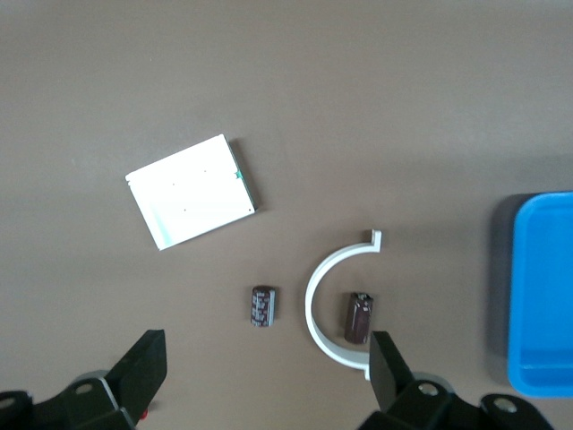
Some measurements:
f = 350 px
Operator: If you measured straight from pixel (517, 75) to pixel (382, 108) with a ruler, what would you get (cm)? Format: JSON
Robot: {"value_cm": 16.3}
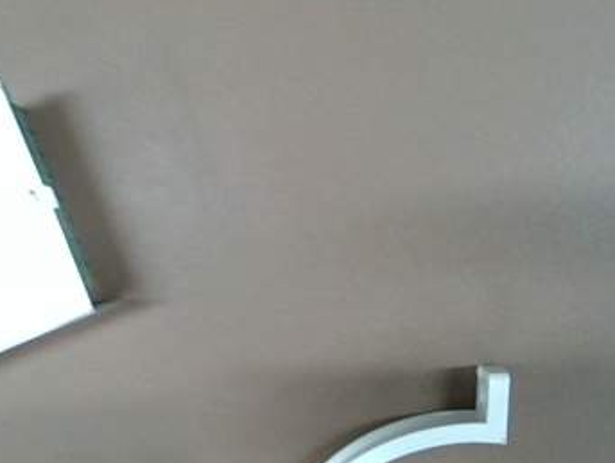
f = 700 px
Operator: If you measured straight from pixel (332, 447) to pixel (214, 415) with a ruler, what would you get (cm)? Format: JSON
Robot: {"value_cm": 5.1}
